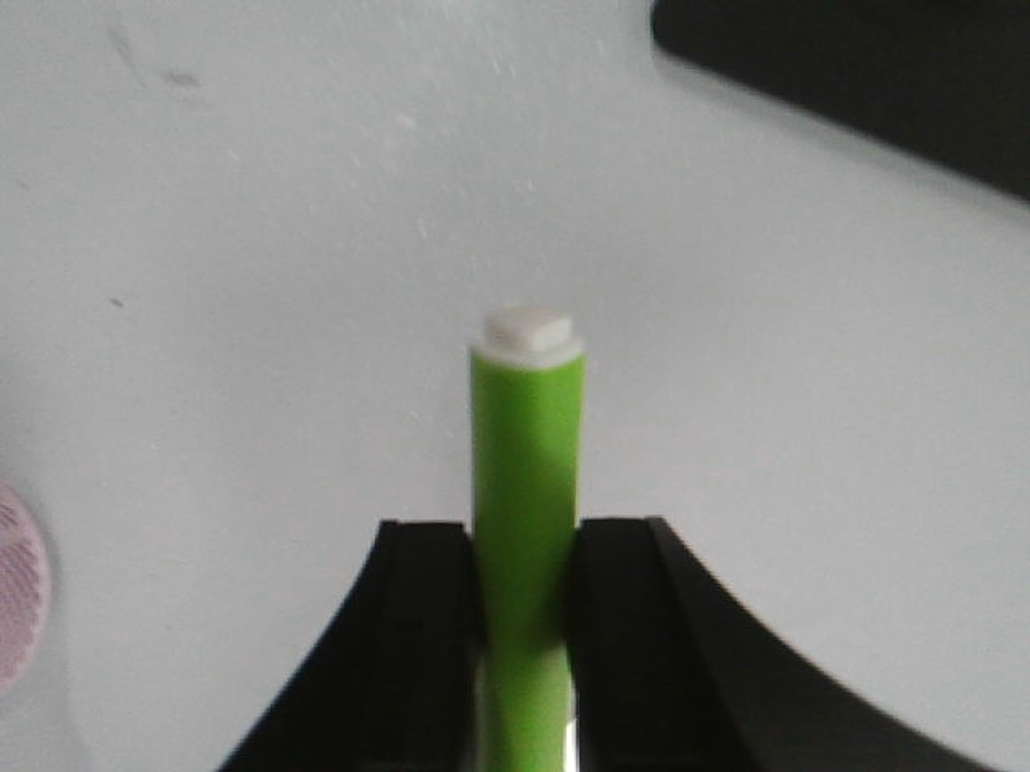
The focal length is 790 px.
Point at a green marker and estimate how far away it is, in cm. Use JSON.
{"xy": [523, 676], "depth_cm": 11.6}
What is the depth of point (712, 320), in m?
0.236
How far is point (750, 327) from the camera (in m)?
0.236
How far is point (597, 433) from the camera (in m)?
0.237
